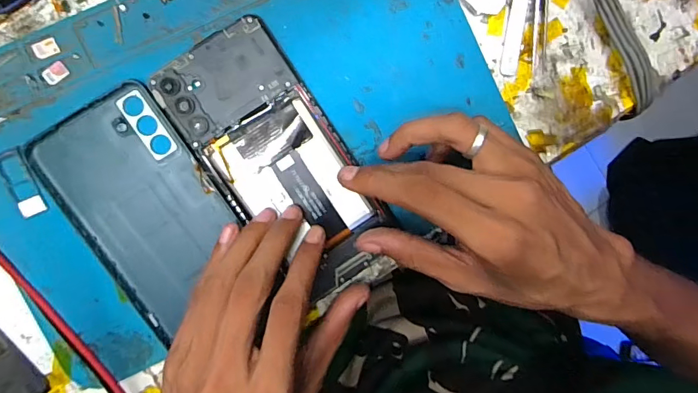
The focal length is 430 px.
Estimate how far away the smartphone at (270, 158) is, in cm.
25.0
